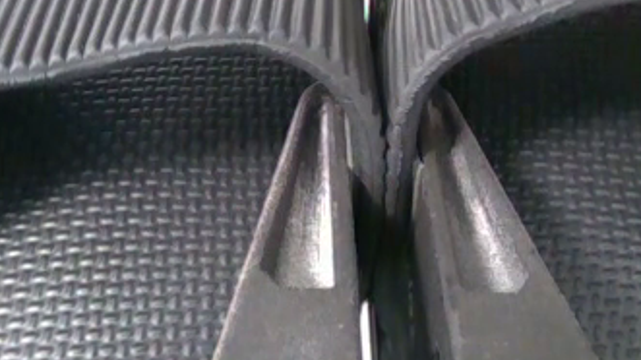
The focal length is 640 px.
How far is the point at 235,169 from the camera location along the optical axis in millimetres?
151

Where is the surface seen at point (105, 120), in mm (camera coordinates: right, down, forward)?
(-54, -15, 160)

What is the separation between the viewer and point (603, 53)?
0.511 ft

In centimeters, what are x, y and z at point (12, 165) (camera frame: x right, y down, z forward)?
(-7.5, -0.4, 15.5)

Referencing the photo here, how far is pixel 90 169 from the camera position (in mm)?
155

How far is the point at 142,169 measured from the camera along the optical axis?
0.506 ft

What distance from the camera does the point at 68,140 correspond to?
158 millimetres

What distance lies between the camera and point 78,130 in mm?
159

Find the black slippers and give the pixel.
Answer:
[142, 72]

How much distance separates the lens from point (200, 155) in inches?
6.06

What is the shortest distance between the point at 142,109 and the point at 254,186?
0.038 metres

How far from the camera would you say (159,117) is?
0.520 feet
